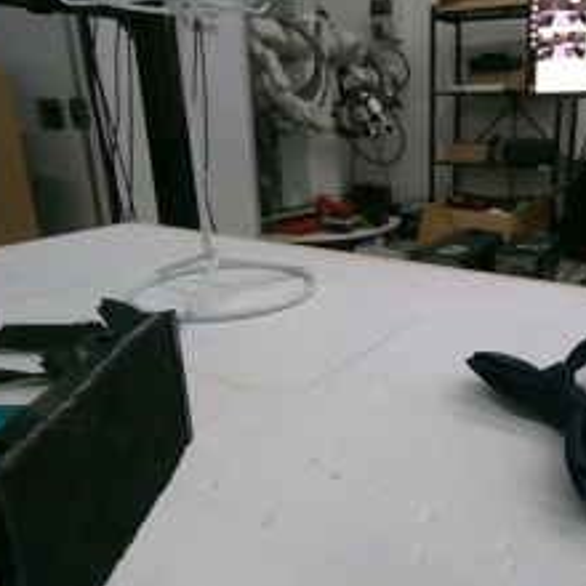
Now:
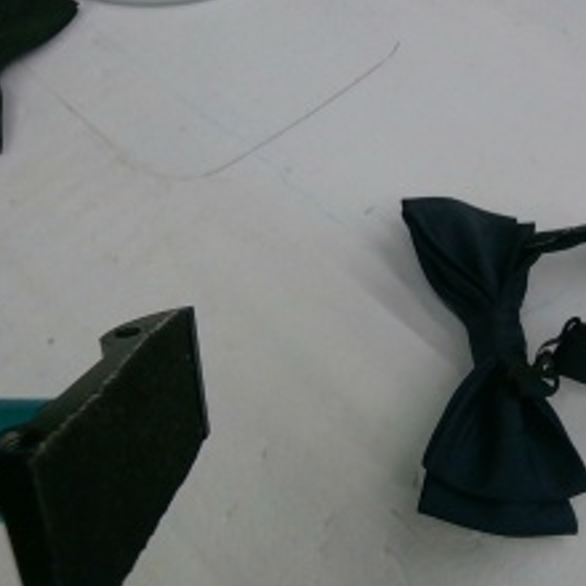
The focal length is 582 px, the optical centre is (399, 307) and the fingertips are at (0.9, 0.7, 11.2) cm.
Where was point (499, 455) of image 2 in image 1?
out of view
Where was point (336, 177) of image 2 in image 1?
[406, 372]
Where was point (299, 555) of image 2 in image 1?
[497, 573]
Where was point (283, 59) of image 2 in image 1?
[337, 330]
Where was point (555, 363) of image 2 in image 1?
out of view
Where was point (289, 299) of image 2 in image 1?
[403, 432]
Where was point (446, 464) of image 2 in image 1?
out of view
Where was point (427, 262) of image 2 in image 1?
[499, 383]
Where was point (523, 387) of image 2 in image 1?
out of view
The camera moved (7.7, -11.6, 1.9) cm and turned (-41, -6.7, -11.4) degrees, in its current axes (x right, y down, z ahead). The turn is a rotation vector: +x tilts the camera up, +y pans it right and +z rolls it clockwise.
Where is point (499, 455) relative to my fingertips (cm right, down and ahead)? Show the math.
Same point in image 1: out of view, so can't triangulate
Estimated depth ~ 16.7 cm
Right of the camera = (x - centre x) * depth / focal length = (499 - 399) * 16.7 / 582 = 2.9 cm
Down from the camera = (y - centre y) * depth / focal length = (455 - 307) * 16.7 / 582 = 4.2 cm
From the fingertips = (right, down, depth) - fingertips = (2.9, 4.2, 16.7) - (0.9, 0.7, 11.2) = (2.0, 3.5, 5.5) cm
Between the fingers? no
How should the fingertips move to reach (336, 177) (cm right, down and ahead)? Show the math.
Same point in image 1: (406, 372)
Lens distortion: small
Corrected for the turn = (406, 372) rotated by (41, 6.7, 11.4) degrees = (519, -85)
Disparity in y = -85 - 177 = -262 px
Pixels from centre = -85 - 307 = -392 px
Depth = (focal length * move down - pixels from centre * move ahead) / disparity = (582 * (-11.6) - (-392) * 1.9) / (-262) = (-6751.2 - (-744.8)) / (-262) = -6006.4 / (-262) = 22.9 cm
Right of the camera = (x - centre x) * depth / focal length = (336 - 399) * 22.9 / 582 = -2.5 cm
Down from the camera = (y - centre y) * depth / focal length = (177 - 307) * 22.9 / 582 = -5.1 cm
From the fingertips = (right, down, depth) - fingertips = (-2.5, -5.1, 22.9) - (0.9, 0.7, 11.2) = (-3.4, -5.8, 11.7) cm
Between the fingers? no
